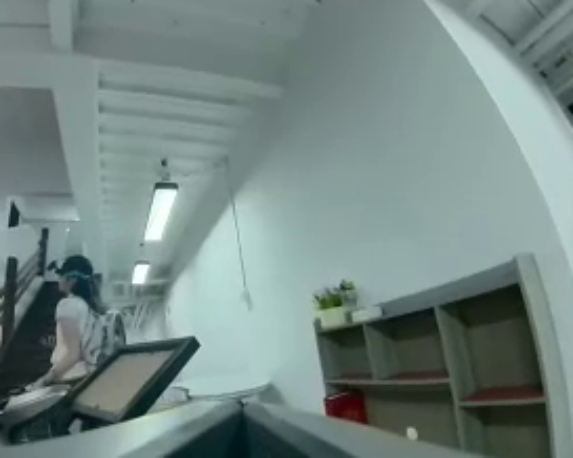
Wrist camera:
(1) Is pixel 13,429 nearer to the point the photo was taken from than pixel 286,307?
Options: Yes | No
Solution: Yes
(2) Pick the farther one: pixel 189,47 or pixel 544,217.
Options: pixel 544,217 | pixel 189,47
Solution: pixel 189,47
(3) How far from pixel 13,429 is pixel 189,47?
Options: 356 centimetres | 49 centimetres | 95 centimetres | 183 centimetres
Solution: 183 centimetres
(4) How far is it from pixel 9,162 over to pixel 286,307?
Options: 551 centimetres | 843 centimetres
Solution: 551 centimetres
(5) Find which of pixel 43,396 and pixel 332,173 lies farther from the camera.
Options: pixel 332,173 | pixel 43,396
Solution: pixel 332,173
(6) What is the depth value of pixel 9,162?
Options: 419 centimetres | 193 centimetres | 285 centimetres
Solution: 419 centimetres
